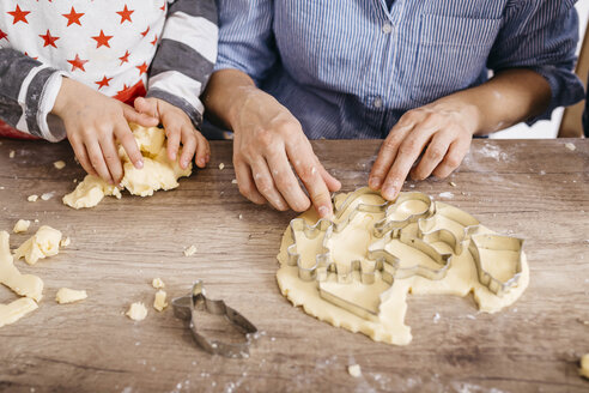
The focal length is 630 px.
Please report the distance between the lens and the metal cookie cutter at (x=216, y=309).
The z-distance from the camera to the metal cookie cutter at (x=216, y=309) is 62.3 centimetres.
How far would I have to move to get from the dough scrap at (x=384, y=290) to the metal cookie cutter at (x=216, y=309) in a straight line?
The metal cookie cutter at (x=216, y=309) lies at a distance from the dough scrap at (x=384, y=290) of about 16.9 centimetres.
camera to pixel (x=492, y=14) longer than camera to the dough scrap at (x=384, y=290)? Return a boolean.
True
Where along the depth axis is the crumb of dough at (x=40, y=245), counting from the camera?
From the lens, the crumb of dough at (x=40, y=245) is about 66.8 centimetres away.
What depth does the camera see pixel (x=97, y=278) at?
Pixel (x=97, y=278) sits 65.4 centimetres from the camera.
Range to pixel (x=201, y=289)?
Along the camera's viewing axis, pixel (x=201, y=289) is 62.5 centimetres out.
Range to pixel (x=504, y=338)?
Pixel (x=504, y=338) is at a depth of 58.8 centimetres.
